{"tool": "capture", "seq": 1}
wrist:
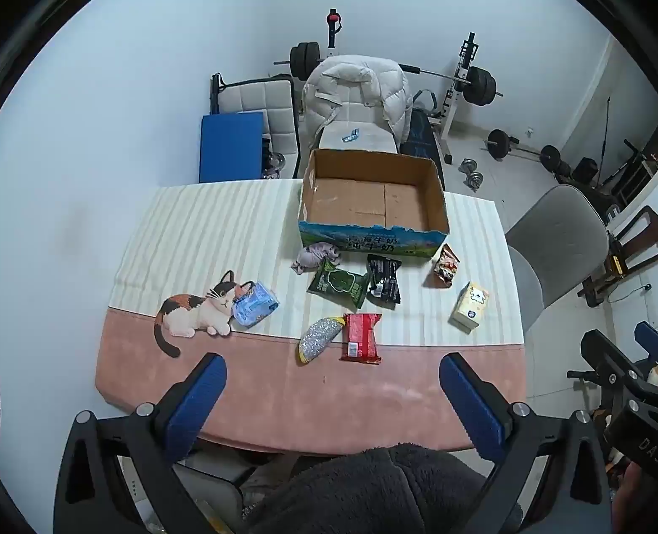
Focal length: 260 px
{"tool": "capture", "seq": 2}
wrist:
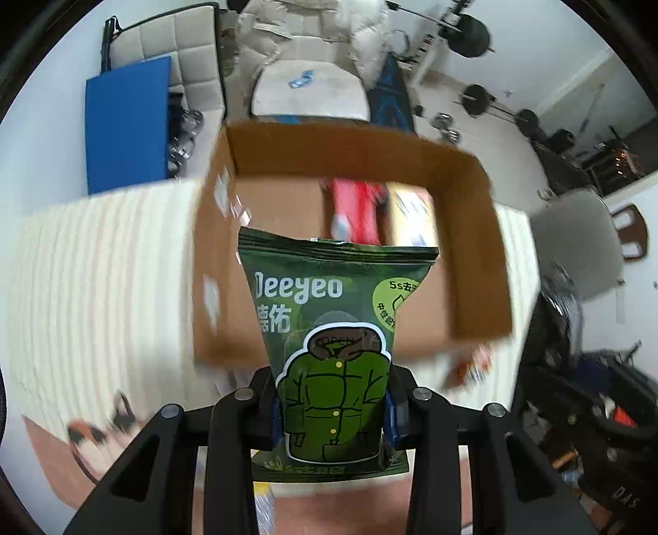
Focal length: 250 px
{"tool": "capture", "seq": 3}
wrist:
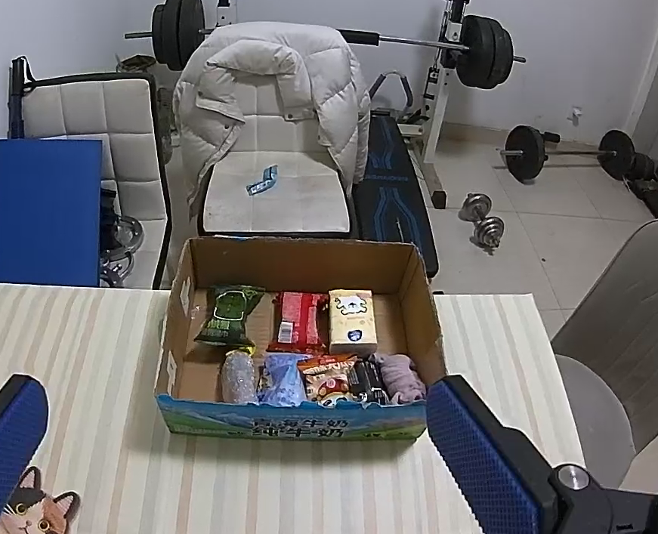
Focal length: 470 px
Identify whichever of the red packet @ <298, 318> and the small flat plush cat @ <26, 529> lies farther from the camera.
The red packet.
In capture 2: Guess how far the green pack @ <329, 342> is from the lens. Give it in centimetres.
Roughly 8.5 cm.
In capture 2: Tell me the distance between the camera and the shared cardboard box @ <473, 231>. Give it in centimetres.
That's 29.8 cm.
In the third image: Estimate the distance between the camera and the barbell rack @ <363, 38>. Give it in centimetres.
169.2 cm.
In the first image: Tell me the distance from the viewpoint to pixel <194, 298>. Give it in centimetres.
Roughly 58.1 cm from the viewpoint.
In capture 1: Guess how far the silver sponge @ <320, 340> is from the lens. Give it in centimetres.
51.3 cm or so.
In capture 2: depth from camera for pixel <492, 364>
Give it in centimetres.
Roughly 38.4 cm from the viewpoint.
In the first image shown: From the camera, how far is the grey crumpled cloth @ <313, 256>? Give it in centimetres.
About 58.6 cm from the camera.
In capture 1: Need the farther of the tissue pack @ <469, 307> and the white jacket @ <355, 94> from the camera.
The farther one is the white jacket.
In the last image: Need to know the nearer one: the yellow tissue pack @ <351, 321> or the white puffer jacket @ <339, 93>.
Closer: the yellow tissue pack
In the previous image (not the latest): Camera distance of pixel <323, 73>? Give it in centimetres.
That's 76.5 cm.
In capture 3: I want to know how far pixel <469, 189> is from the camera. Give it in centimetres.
Maybe 217.8 cm.
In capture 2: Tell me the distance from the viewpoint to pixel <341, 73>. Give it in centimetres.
It's roughly 77.8 cm from the lens.
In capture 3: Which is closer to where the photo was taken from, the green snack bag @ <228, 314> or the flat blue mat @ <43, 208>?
The green snack bag is closest.
